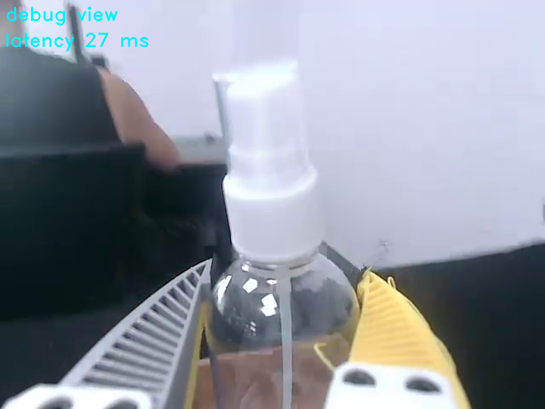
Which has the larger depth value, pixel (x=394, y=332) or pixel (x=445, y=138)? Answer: pixel (x=445, y=138)
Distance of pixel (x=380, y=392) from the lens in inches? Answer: 2.8 inches
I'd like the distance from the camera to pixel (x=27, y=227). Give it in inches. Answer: 25.1 inches
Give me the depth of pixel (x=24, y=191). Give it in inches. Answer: 24.4 inches
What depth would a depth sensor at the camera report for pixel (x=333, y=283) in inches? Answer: 4.4 inches
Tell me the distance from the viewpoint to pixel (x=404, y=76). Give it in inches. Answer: 41.0 inches
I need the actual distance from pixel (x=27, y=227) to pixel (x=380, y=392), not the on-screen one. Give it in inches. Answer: 27.4 inches
